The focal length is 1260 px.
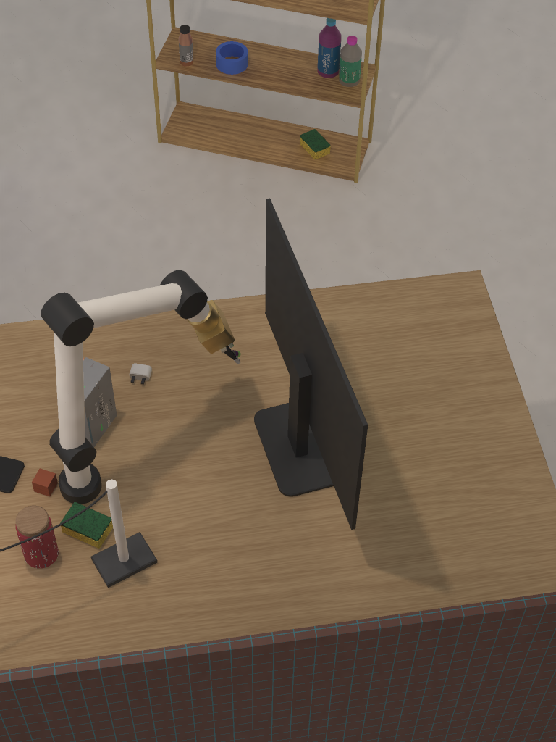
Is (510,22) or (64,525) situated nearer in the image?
(64,525)

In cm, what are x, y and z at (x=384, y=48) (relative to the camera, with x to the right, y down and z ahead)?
(38.4, -116.1, 454.2)

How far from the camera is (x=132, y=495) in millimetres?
2529

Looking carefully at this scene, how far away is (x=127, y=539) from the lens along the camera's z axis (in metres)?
2.450

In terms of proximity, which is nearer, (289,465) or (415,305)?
(289,465)

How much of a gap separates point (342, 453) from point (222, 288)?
1631 millimetres

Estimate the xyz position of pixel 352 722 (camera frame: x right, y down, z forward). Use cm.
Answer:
(13.6, 64.3, 231.5)

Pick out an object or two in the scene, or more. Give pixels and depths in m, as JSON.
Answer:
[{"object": "charger", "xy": [140, 372], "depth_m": 2.689}, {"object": "jar", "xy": [41, 545], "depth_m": 2.358}]

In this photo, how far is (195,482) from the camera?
254.9 centimetres

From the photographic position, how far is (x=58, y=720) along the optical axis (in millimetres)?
2101

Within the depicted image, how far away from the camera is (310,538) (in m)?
2.474

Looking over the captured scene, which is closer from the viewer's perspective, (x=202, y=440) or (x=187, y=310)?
(x=187, y=310)

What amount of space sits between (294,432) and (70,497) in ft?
1.516

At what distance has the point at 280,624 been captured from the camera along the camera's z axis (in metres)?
2.361

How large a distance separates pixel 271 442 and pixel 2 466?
549mm

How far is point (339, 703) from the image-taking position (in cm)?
223.5

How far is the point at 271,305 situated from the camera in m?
2.594

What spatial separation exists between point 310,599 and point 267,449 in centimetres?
34.5
